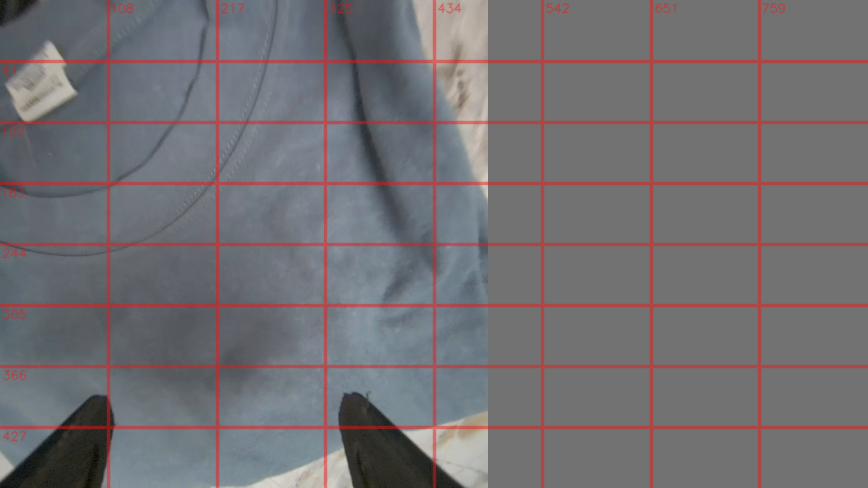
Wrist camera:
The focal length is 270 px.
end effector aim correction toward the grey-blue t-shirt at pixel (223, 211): 2mm to the left, then 49mm up
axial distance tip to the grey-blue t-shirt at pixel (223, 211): 50mm
